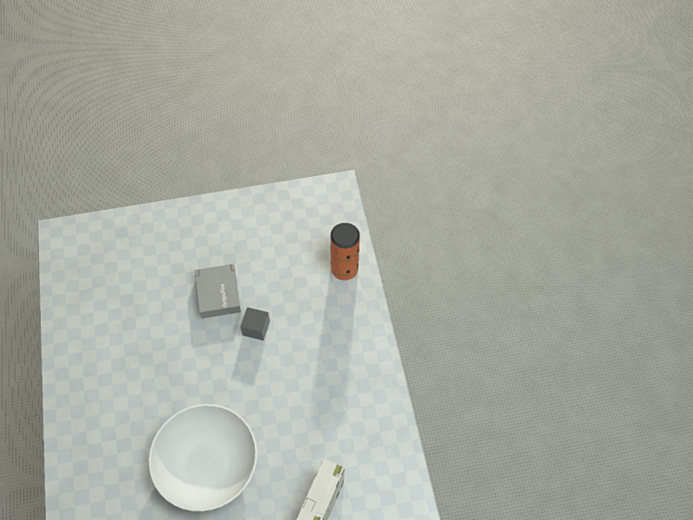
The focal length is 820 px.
Query: Depth reading at the box @ (217, 291)? Report lengths in m. Roughly is fine.
Result: 1.5 m
Query: The block @ (255, 323) is how far from the box @ (217, 291)? Report lengths in m. Roughly is fine.
Result: 0.1 m
Query: Given the spot at (498, 108) and the spot at (124, 402), return the one farther from the camera.
Result: The spot at (498, 108)
Query: Tell me the distance from the viewpoint to the block @ (255, 323). Report lengths in m. Roughly is fine.
Result: 1.5 m
Query: Depth-wise, which is further back, the spot at (556, 412) or the spot at (207, 420)?
Result: The spot at (556, 412)
Query: What's the distance from my viewpoint to the spot at (253, 465)? Report lengths in m. Roughly is fine.
Result: 1.3 m
Query: How far is it from the can @ (345, 250) over to the spot at (556, 412)? Report lengths in m. Roughly is fine.
Result: 1.0 m
